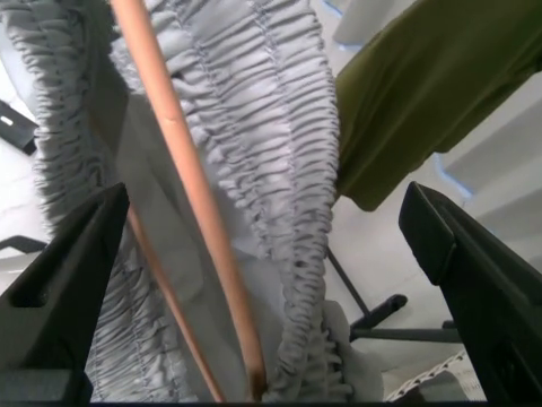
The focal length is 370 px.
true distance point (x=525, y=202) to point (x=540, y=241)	5.0 in
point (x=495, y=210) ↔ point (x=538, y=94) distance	16.4 in
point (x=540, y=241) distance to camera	46.0 in
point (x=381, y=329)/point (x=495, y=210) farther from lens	Point (x=495, y=210)
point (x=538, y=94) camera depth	38.8 in
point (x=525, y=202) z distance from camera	45.5 in
